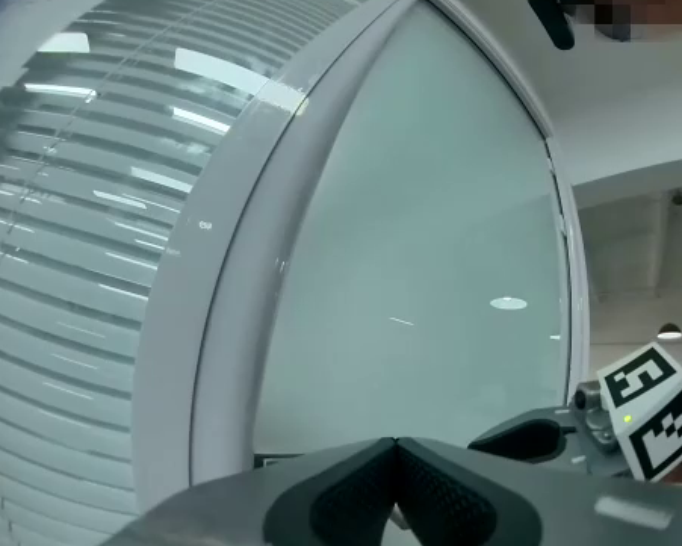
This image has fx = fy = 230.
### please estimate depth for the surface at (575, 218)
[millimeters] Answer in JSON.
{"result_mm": 609}

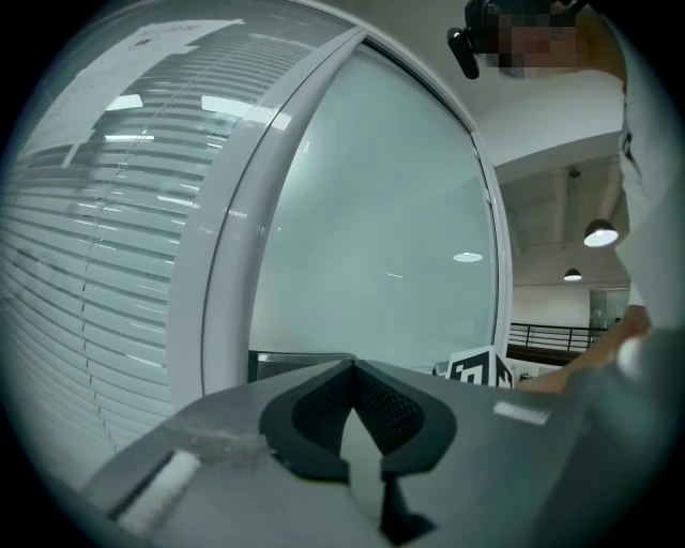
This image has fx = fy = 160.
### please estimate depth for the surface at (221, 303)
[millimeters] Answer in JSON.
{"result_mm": 104}

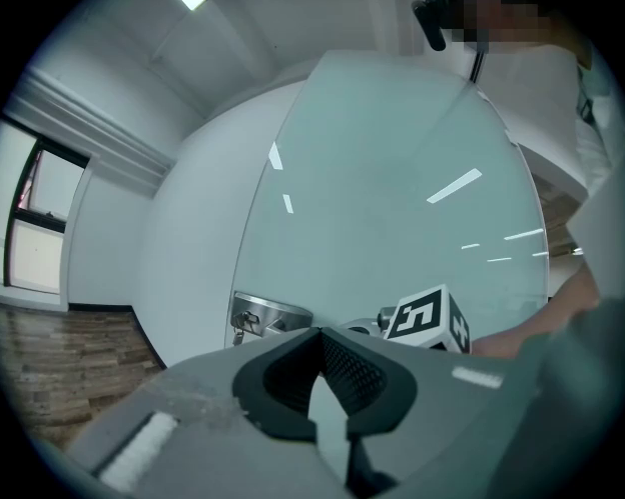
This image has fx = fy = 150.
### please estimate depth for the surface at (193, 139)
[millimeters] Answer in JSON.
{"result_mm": 1141}

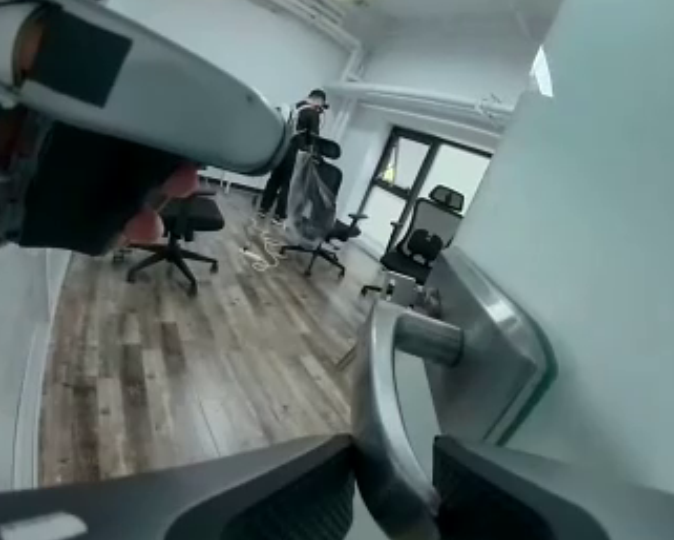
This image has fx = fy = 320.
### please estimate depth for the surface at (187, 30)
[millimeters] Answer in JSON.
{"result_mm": 3007}

